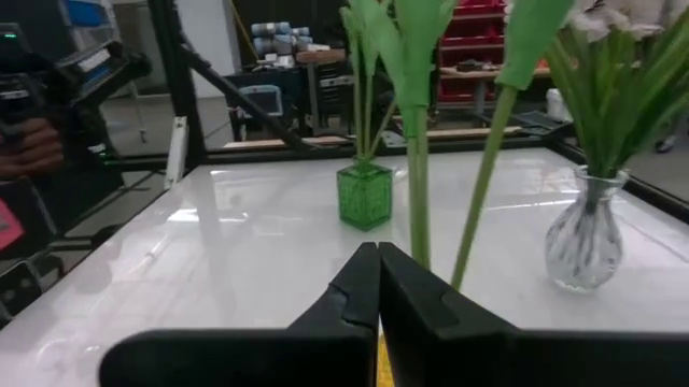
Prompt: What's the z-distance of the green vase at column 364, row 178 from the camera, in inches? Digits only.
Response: 16.9

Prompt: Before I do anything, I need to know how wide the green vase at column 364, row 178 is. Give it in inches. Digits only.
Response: 2.8

